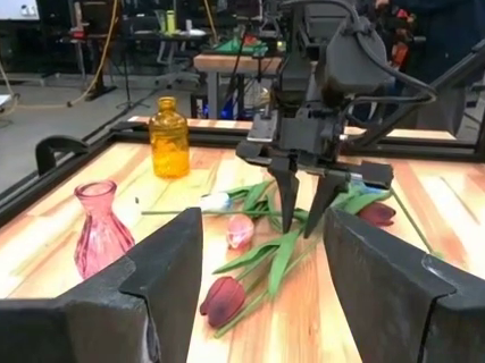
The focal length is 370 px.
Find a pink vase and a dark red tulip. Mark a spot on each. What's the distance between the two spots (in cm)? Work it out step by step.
Pink vase: at (106, 242), depth ≈ 34.7 cm
Dark red tulip: at (224, 300), depth ≈ 33.0 cm
Offset in the image plane ≈ 12.2 cm
Depth offset = 34.7 - 33.0 = 1.7 cm
Total distance = √(offset in the image plane² + depth offset²) = √(12.2² + 1.7²) = 12.3 cm
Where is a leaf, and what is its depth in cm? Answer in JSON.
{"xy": [285, 251], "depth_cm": 40.1}
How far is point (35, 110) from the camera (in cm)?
408.9
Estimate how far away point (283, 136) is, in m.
0.396
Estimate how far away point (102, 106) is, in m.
4.255
